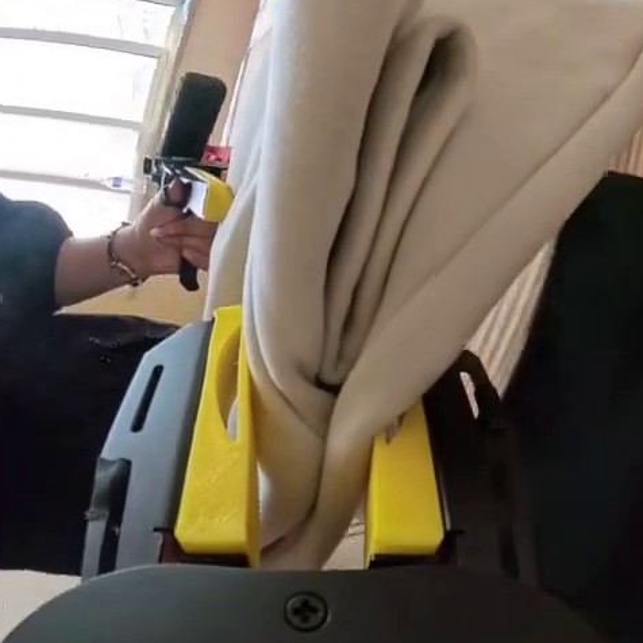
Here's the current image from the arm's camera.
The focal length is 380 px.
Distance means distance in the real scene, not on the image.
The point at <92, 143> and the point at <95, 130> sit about eight centimetres from each other.
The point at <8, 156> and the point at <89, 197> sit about sixty-one centimetres from each other.
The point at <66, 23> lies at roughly one hundred fifty-two centimetres from the camera.
